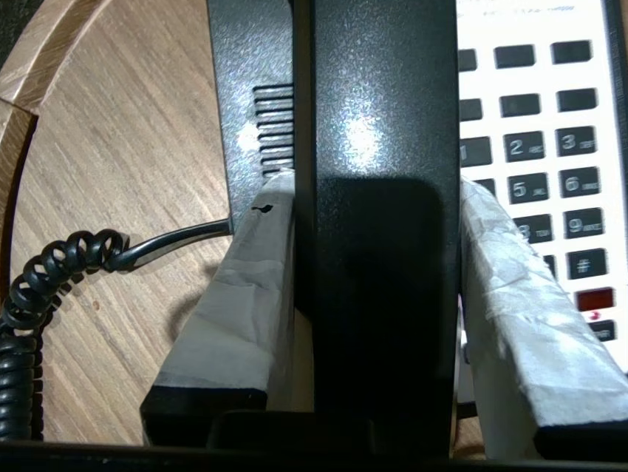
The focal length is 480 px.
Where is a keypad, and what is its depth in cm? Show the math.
Location: (523, 143)
Endpoints: (505, 148), (543, 144)
Size in pixels = √((543 − 505)² + (148 − 144)²) = 38 px
True size ≈ 1.5 cm
Depth = focal length × true size / size in pixels = 480 × 1.5 / 38 = 18.9 cm
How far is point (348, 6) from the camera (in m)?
0.113
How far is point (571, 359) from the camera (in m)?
0.080
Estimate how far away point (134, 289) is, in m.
0.209
